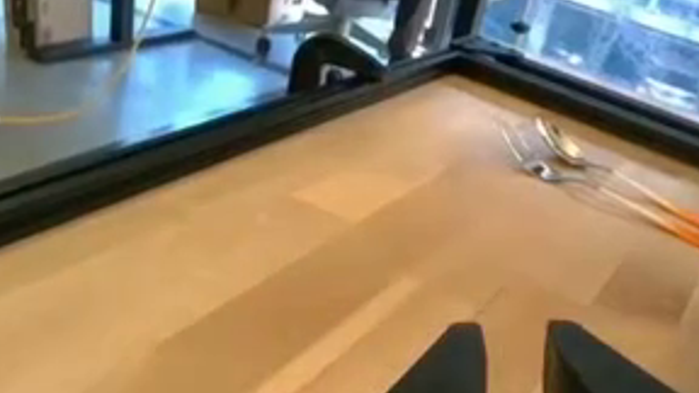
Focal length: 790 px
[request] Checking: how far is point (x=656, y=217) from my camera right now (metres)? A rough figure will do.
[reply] 0.58 metres
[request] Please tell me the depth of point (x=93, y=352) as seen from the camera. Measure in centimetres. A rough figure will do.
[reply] 34 centimetres
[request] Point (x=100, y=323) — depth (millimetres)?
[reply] 362 millimetres
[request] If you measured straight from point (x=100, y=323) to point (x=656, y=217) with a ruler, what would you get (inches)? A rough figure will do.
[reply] 16 inches
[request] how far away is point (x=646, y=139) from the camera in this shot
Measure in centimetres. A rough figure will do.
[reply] 71 centimetres
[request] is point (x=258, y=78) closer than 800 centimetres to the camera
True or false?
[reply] true
